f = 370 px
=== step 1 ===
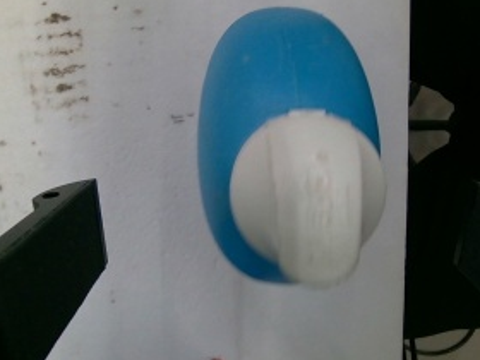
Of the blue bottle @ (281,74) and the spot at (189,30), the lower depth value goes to the blue bottle @ (281,74).
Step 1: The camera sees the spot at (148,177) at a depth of 26.7 cm.
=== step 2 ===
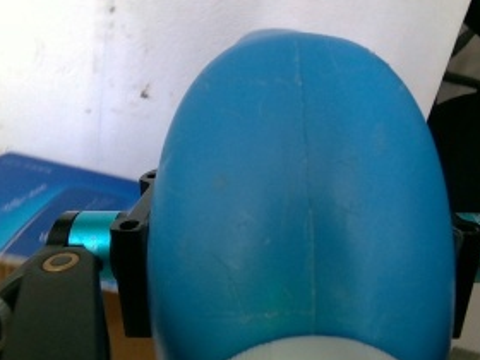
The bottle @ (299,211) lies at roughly 6.5 cm from the camera.
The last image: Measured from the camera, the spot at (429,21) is 30.9 cm away.
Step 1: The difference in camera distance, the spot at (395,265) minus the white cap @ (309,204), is 20.6 cm.
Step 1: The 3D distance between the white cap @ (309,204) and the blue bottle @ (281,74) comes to 4.0 cm.
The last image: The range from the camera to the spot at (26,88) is 35.2 cm.
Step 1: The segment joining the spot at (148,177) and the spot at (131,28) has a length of 10.2 cm.
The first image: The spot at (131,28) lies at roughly 25.3 cm from the camera.
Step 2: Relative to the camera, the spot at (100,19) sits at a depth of 32.7 cm.
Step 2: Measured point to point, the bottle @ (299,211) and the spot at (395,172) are 2.0 cm apart.
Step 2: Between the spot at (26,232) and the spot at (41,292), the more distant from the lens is the spot at (26,232).
